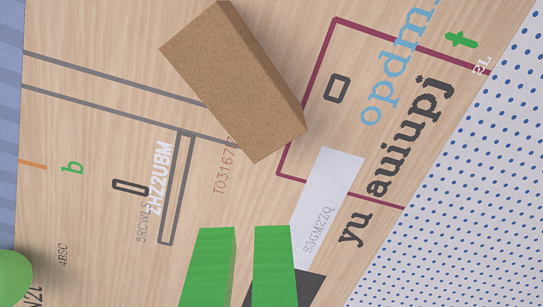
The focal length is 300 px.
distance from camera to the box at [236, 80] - 16.9 cm.
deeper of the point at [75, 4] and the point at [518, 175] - The point at [518, 175].
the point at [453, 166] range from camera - 117.0 cm.
